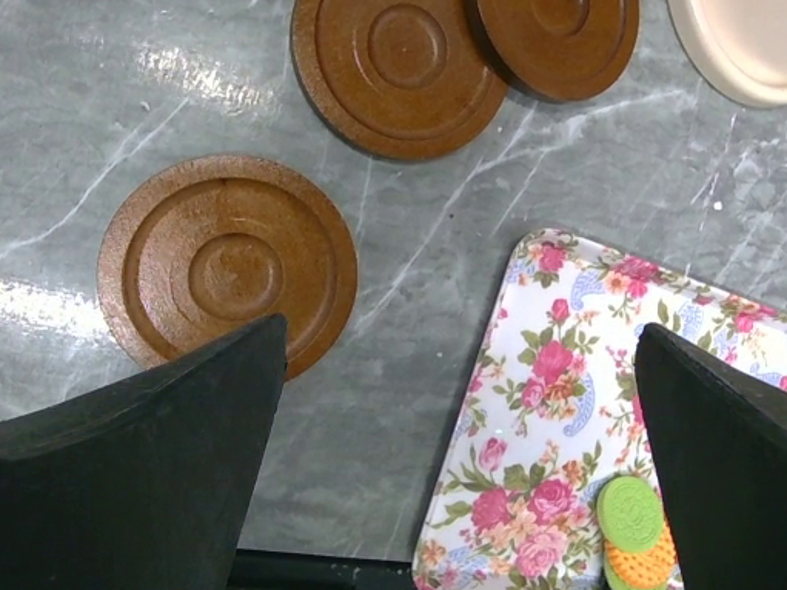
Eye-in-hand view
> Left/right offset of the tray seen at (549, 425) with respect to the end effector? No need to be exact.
0.04m right
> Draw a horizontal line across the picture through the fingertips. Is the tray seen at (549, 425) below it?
yes
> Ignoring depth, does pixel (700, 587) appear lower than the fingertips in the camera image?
yes
